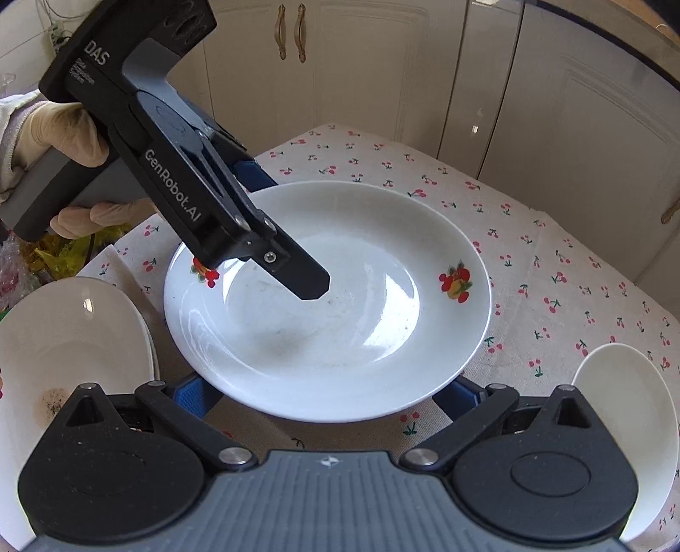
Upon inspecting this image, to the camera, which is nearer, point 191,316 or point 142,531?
point 142,531

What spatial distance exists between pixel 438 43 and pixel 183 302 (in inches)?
21.31

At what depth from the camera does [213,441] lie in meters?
0.061

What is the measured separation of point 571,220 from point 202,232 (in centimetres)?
57.9

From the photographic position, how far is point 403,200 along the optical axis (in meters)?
0.187

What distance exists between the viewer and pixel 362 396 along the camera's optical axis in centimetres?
11.5

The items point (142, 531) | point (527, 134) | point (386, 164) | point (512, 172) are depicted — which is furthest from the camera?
point (512, 172)

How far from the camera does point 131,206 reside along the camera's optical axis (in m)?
0.154

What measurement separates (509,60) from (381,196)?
403 mm

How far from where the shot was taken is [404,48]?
422mm

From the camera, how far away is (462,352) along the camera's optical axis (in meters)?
0.119

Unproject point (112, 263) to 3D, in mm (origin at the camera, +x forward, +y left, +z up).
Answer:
(221, 182, 23)

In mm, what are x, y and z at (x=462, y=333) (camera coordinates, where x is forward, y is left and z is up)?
(130, -58, -18)

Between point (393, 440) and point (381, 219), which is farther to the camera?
point (381, 219)

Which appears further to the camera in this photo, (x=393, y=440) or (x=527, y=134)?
(x=527, y=134)

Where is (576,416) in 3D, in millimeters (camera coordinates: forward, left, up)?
(64, -70, -36)

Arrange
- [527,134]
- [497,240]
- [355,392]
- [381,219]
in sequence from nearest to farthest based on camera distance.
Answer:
[355,392] < [381,219] < [497,240] < [527,134]

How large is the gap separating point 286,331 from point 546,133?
0.503m

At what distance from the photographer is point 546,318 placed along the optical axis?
191 mm

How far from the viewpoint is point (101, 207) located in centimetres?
14.1

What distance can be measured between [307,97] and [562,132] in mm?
539

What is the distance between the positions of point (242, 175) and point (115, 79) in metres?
0.127

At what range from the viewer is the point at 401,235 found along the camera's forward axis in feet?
0.612
